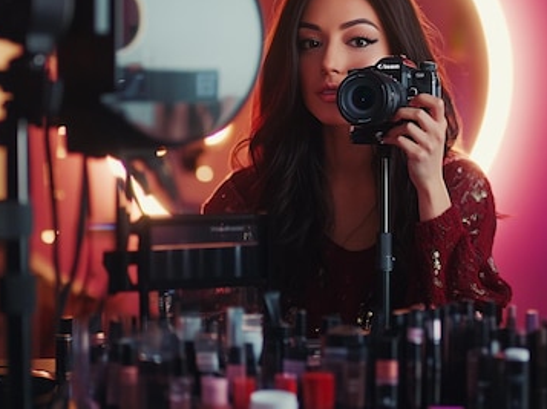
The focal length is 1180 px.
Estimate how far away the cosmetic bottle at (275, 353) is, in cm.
100.6
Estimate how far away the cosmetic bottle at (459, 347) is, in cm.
101.7
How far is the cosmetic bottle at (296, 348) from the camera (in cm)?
97.9
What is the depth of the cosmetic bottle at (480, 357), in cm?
99.4
